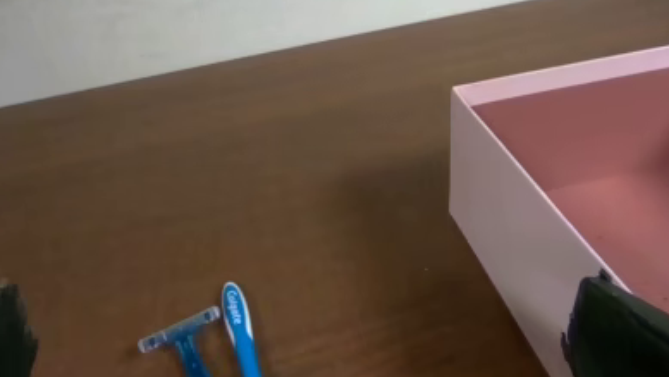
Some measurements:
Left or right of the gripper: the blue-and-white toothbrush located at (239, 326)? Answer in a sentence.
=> With respect to the fingers, the blue-and-white toothbrush located at (239, 326) is located on the left.
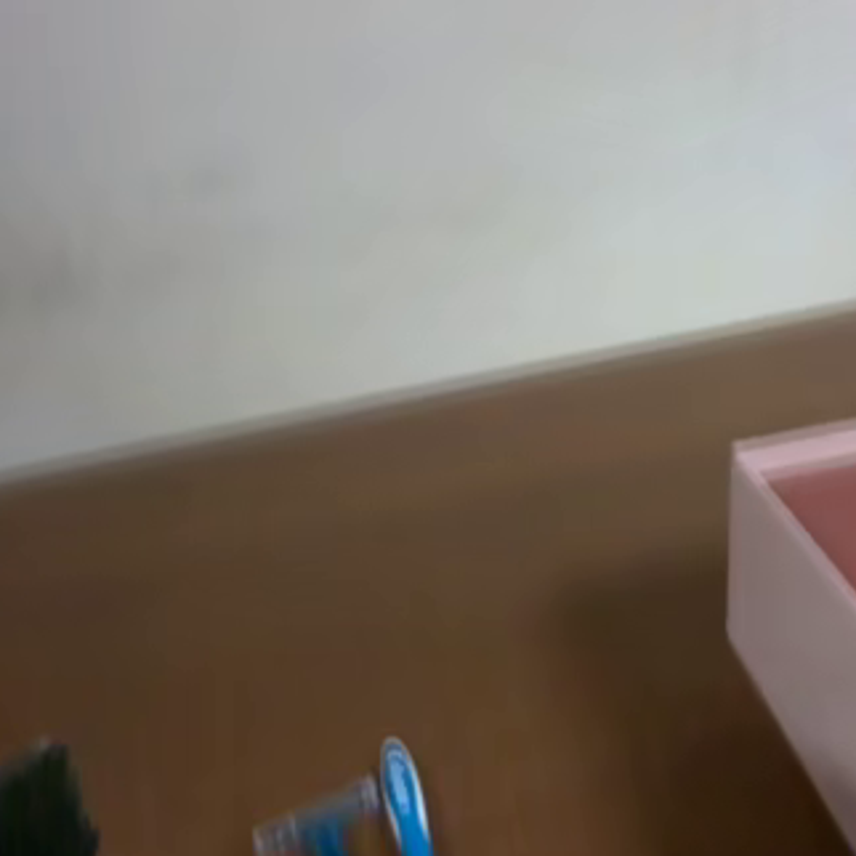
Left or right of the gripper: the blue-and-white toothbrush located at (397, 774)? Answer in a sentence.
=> With respect to the fingers, the blue-and-white toothbrush located at (397, 774) is located on the left.
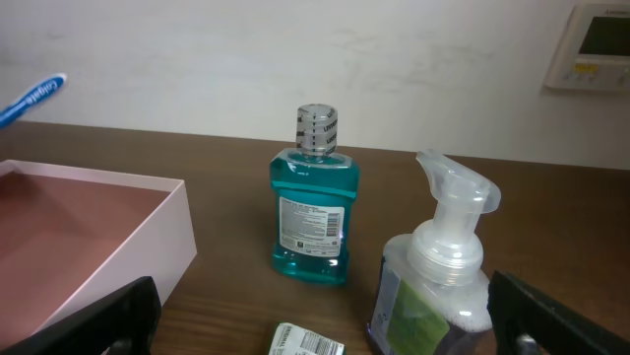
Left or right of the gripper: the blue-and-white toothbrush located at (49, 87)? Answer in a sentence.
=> With respect to the fingers, the blue-and-white toothbrush located at (49, 87) is located on the left.
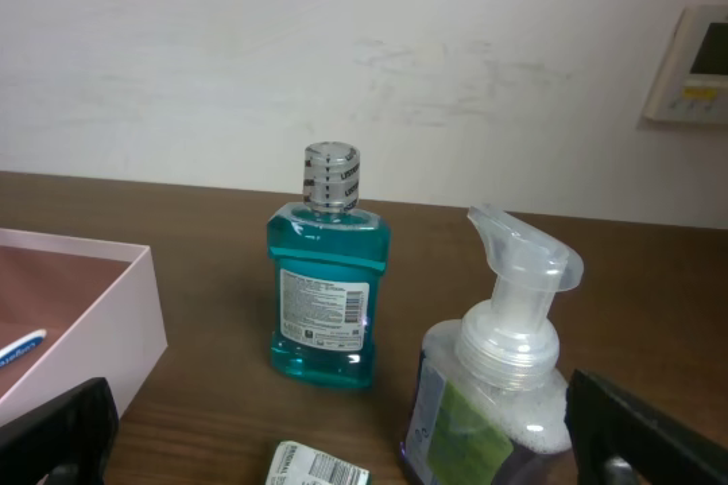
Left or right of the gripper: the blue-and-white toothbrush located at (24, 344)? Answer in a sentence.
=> With respect to the fingers, the blue-and-white toothbrush located at (24, 344) is located on the left.
